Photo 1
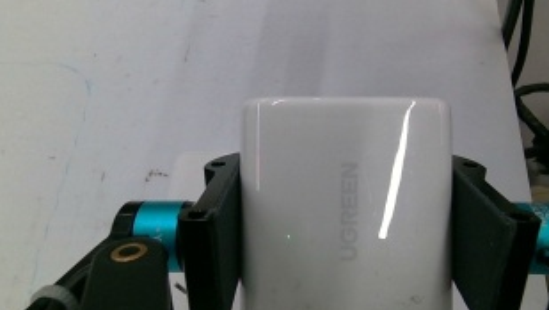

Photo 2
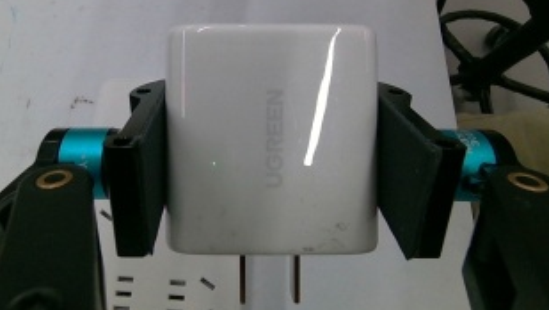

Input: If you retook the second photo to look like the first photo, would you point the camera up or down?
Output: up
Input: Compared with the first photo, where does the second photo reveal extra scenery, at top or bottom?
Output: bottom
